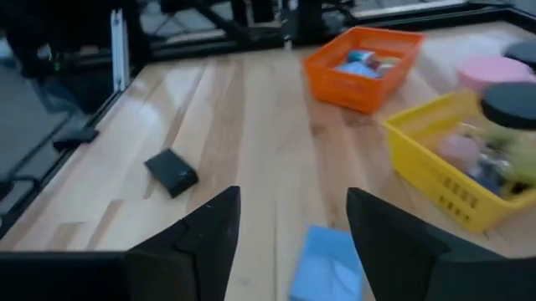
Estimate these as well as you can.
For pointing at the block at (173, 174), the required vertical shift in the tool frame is down.
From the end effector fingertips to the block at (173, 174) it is 8.1 in.
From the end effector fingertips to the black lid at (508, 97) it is 6.5 in.
